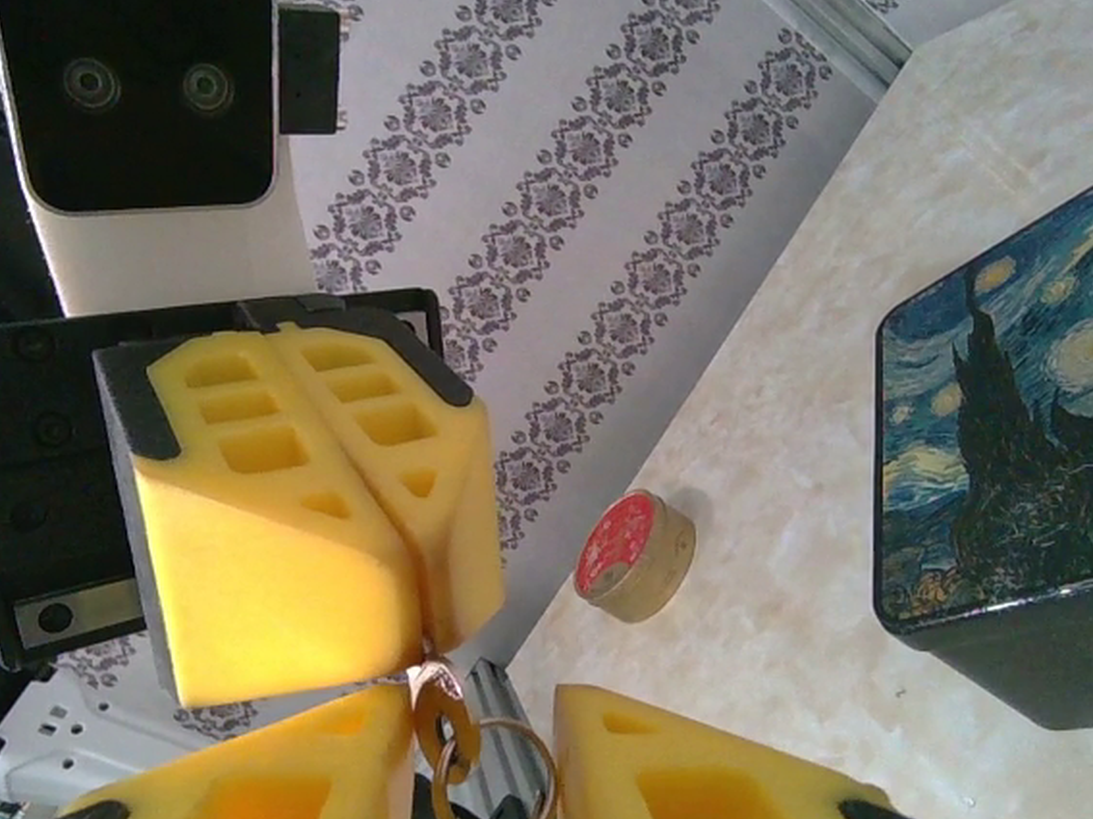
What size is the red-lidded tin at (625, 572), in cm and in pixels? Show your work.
Real span ≈ 9.1 cm
Edge pixels: (602, 608), (669, 507)
Apparent span = √((669 - 602)² + (608 - 507)²) = 121 px
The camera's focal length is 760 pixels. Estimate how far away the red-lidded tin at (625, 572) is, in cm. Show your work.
Depth = focal length × real span / apparent span = 760 × 9.1 / 121 = 57.2 cm
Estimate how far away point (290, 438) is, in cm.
10.3
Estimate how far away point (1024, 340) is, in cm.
28.6
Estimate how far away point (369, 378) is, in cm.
11.8
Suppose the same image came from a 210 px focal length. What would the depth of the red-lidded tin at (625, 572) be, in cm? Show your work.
Depth = focal length × real span / apparent span = 210 × 9.1 / 121 = 15.8 cm
